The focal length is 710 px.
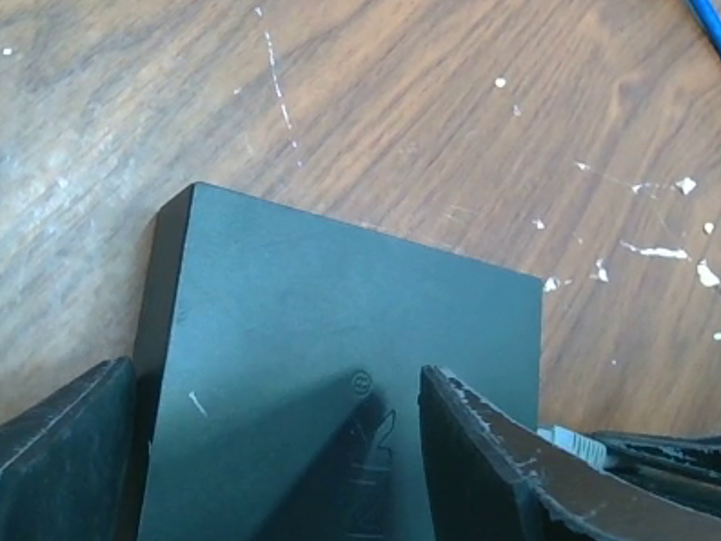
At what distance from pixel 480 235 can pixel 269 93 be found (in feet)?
0.253

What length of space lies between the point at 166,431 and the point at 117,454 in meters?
0.010

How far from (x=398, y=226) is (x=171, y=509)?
10.3 cm

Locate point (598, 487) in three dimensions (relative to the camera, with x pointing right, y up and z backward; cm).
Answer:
(2.8, -2.6, -8.5)

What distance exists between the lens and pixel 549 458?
9.5 centimetres

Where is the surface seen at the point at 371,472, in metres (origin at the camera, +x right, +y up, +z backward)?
(0.002, -0.044, -0.154)

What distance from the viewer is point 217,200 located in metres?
0.145

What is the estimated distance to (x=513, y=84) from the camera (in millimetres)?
236

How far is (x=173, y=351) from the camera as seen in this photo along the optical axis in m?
0.135

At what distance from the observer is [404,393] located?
162 millimetres

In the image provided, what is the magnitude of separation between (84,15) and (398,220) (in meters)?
0.097

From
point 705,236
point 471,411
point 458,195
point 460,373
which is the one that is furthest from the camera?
point 705,236

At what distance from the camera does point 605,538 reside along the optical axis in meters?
0.063

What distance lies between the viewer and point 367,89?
20.4 cm

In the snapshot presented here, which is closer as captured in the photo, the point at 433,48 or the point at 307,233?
the point at 307,233

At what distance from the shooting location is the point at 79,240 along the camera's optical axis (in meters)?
0.153

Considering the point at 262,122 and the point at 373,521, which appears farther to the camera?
the point at 262,122

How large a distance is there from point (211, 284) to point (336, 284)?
0.096 feet

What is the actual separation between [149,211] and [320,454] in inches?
2.69

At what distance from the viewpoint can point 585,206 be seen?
0.246 meters

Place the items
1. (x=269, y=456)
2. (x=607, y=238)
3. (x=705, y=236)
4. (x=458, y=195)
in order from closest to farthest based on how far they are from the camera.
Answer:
1. (x=269, y=456)
2. (x=458, y=195)
3. (x=607, y=238)
4. (x=705, y=236)

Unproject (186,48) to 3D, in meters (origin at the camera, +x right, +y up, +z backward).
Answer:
(-0.044, 0.056, -0.175)

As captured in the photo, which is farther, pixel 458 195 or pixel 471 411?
pixel 458 195
